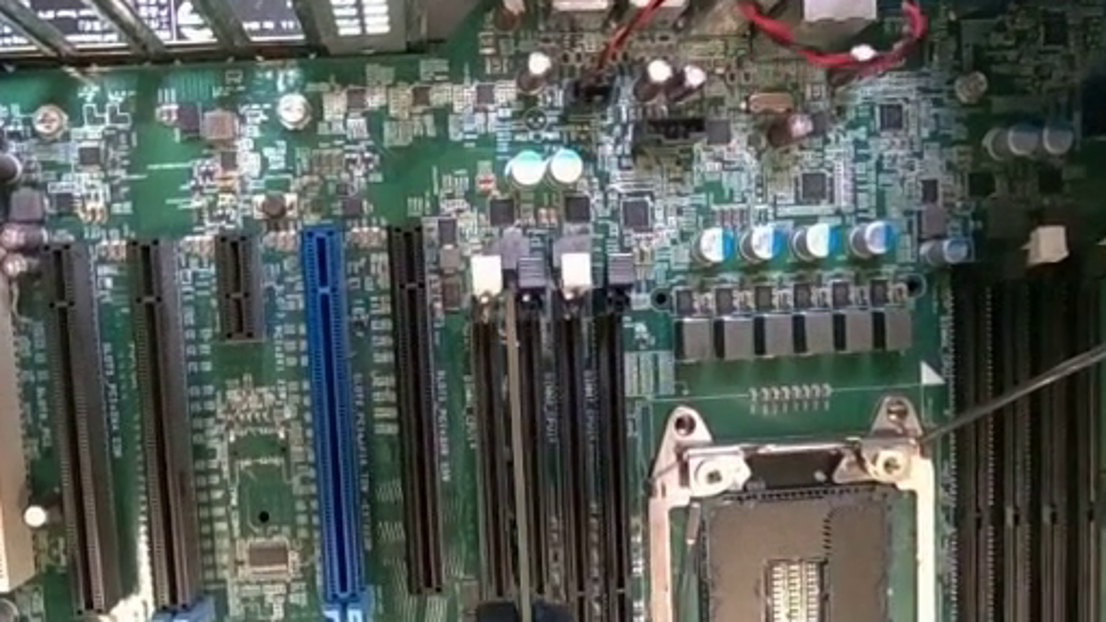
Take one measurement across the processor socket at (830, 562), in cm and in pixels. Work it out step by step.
Real size ≈ 7.8 cm
Endpoints: (646, 568), (935, 559)
Apparent size = √((935 - 646)² + (568 - 559)²) = 289 px
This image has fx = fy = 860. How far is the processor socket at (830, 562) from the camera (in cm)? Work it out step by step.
Depth = focal length · real size / apparent size = 860 · 7.8 / 289 = 23.2 cm
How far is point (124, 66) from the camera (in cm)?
20.6
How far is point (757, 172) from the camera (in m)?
0.216
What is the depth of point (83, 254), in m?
0.205
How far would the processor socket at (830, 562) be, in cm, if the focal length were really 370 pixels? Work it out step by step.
Depth = focal length · real size / apparent size = 370 · 7.8 / 289 = 10.0 cm
